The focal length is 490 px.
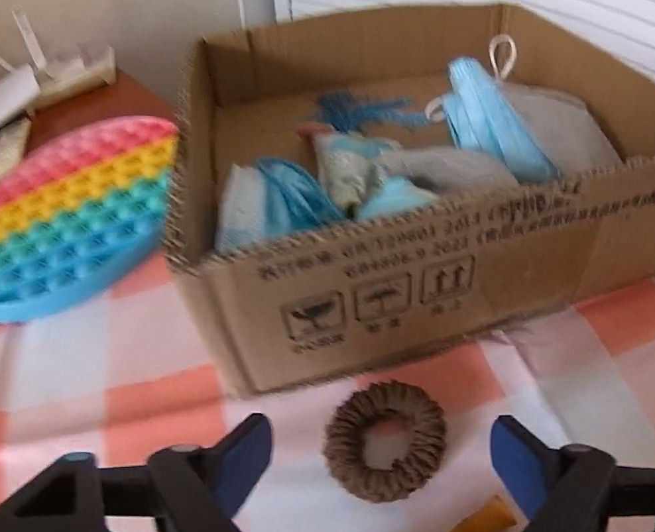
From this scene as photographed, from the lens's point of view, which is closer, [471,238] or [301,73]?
[471,238]

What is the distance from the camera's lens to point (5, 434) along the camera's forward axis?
0.189m

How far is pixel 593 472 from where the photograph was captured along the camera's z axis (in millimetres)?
78

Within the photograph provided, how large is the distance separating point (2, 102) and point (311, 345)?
66.2 centimetres

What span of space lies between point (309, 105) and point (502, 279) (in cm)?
22.2

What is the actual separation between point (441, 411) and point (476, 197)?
7.8cm

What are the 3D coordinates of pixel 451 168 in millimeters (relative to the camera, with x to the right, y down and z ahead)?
(55, -44, 215)

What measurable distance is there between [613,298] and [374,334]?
12.8 centimetres

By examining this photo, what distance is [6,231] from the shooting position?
0.284m

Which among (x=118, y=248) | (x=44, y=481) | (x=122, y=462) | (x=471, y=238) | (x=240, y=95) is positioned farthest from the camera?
(x=240, y=95)

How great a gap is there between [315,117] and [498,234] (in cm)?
20.4

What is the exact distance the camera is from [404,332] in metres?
0.188

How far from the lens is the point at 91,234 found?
0.269 metres

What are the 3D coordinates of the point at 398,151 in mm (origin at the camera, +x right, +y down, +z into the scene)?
(33, -54, 227)

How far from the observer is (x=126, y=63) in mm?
785

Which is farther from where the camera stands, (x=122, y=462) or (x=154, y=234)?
(x=154, y=234)

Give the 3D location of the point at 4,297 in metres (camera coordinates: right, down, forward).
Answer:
(-0.186, 0.014, 0.238)

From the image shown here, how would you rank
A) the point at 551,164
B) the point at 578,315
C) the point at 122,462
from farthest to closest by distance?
the point at 551,164 > the point at 578,315 > the point at 122,462

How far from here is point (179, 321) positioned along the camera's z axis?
232mm

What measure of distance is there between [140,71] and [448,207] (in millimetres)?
839

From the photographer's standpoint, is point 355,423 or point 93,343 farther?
point 93,343

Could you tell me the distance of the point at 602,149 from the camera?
0.769 feet

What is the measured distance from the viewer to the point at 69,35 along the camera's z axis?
684 mm
